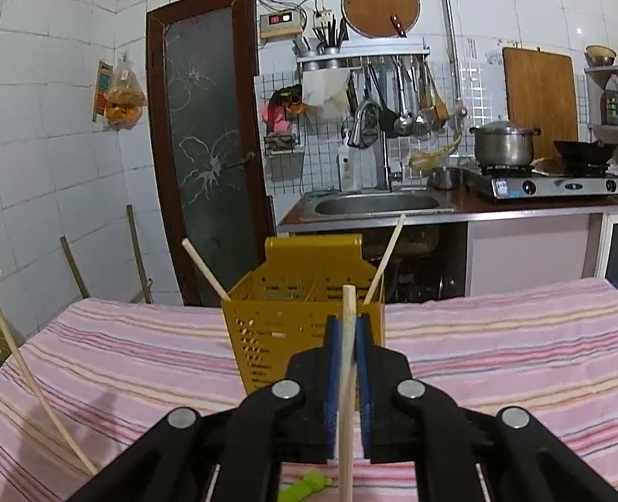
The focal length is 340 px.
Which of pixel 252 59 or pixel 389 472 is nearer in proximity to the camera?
pixel 389 472

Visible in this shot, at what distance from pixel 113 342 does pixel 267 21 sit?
59.07 inches

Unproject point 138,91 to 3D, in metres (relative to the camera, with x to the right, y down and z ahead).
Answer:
(-0.945, -0.831, 1.513)

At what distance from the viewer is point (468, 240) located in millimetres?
1012

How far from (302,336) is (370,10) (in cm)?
154.7

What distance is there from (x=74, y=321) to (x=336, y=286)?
0.524 meters

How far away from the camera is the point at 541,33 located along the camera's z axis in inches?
45.42

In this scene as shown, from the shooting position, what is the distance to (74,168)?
134.0 cm

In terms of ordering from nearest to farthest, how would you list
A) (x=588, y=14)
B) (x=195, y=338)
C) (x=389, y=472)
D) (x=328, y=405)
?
(x=328, y=405) → (x=389, y=472) → (x=195, y=338) → (x=588, y=14)

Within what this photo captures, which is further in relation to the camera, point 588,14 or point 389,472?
point 588,14

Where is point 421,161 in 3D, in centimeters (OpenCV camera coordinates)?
(50.2, -40.1, 142.6)

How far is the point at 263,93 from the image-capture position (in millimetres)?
1477

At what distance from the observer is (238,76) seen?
147.2 centimetres

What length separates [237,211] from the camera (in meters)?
1.724

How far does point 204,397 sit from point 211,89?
5.157 feet

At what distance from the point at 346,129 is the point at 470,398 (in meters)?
1.361

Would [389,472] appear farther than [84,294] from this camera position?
No

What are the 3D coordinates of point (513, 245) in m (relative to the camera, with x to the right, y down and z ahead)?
(0.708, -0.012, 1.023)

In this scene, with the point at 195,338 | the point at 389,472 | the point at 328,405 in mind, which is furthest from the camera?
the point at 195,338

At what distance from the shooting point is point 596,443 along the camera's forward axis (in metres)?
0.183

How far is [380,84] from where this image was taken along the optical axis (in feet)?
4.385

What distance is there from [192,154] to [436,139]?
48.06 inches

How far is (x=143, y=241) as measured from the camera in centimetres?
185.4
